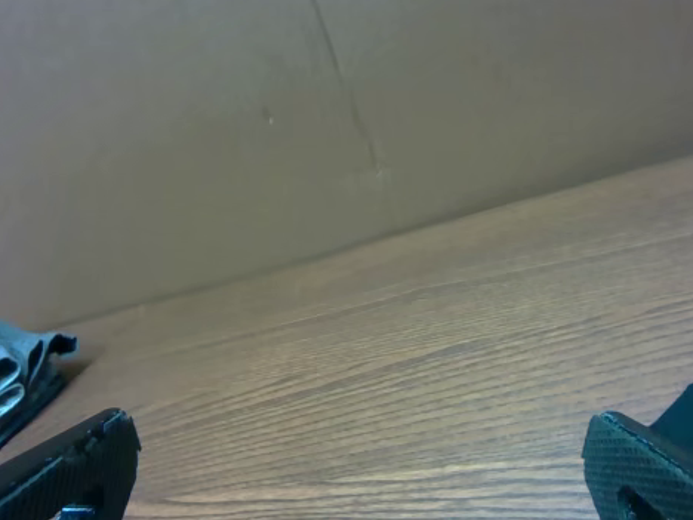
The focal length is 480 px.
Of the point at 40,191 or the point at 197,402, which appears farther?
the point at 40,191

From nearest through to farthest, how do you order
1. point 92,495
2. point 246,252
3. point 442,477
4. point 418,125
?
1. point 92,495
2. point 442,477
3. point 418,125
4. point 246,252

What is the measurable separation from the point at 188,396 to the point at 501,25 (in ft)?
1.65

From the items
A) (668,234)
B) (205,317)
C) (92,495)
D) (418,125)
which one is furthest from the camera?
(205,317)

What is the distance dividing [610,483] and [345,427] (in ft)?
0.99

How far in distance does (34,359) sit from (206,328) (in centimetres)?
20.3

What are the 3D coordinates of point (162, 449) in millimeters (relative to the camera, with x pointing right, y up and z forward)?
(-165, -170, 434)

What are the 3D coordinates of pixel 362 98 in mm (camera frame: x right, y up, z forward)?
(19, 188, 558)

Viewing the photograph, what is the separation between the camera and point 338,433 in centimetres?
36.7

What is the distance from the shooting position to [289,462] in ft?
1.18

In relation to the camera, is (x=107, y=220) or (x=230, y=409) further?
(x=107, y=220)

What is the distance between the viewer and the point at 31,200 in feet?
2.31

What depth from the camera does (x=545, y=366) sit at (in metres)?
0.34

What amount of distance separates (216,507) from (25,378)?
0.36m

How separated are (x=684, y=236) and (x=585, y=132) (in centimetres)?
18.4

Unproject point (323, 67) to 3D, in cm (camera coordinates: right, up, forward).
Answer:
(-2.6, 21.9, 54.5)

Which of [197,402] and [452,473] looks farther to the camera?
[197,402]

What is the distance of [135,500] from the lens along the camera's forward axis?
0.39 metres

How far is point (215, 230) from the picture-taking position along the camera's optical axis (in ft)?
2.24

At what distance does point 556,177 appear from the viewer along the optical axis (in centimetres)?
57.8

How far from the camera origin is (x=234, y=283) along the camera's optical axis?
0.72 meters

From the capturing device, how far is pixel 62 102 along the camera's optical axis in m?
0.61

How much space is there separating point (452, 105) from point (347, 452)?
0.40m
